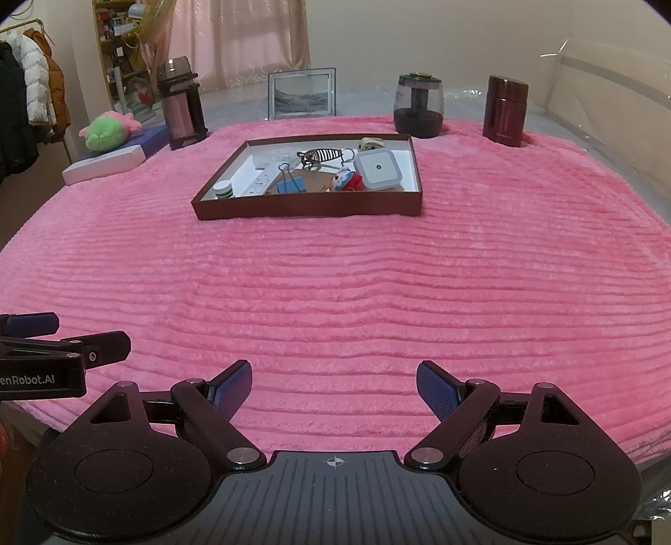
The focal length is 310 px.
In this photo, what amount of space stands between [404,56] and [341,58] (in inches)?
11.44

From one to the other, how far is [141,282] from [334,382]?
293 mm

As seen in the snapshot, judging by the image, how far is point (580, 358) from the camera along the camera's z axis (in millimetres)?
240

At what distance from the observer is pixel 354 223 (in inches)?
16.02

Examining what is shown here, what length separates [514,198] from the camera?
1.490ft

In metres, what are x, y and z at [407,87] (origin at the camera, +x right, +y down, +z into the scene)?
(0.169, -0.476, 0.614)

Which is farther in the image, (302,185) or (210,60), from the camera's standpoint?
(210,60)

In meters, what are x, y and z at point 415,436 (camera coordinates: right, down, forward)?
(0.060, 0.110, 0.211)

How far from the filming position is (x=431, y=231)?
0.388 m

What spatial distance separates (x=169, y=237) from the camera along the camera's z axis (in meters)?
0.433

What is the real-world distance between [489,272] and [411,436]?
0.214m

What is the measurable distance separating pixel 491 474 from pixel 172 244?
46.8cm

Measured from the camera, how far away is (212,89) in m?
1.833

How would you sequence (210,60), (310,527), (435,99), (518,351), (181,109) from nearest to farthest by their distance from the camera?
(310,527) → (518,351) → (435,99) → (181,109) → (210,60)

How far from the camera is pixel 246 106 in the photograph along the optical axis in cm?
111.2

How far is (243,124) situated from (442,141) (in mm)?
575

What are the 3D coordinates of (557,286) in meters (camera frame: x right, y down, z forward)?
(0.271, -0.004, 0.313)

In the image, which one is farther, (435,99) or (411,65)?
(411,65)

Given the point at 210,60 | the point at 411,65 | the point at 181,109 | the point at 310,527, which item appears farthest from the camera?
the point at 210,60

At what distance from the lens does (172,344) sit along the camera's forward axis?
0.285m

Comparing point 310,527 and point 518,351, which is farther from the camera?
point 518,351

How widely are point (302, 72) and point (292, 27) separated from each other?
128.4cm

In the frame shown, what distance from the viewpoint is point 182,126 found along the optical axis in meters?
0.743
